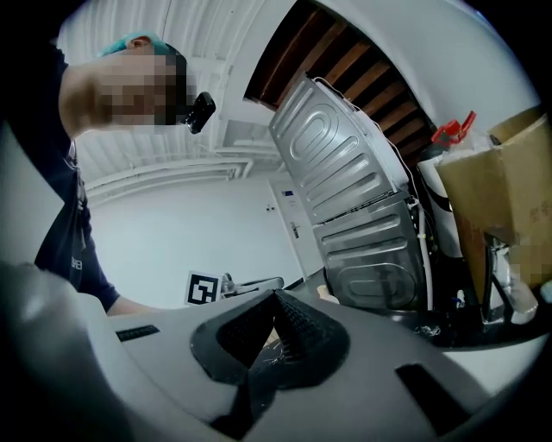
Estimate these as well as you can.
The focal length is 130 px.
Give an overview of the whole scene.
A wide-angle view shows a gripper's dark jaws at the bottom, with a person in a dark top leaning in on the left. Metal appliance-like panels stand in the middle right, beside a cardboard box and some clutter. White walls and a white ceiling with pipes fill the background.

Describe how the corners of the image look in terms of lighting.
Dark, with heavy vignetting.

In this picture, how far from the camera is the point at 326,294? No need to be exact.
373 millimeters

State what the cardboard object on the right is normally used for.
A cardboard box is normally used for storing or shipping items.

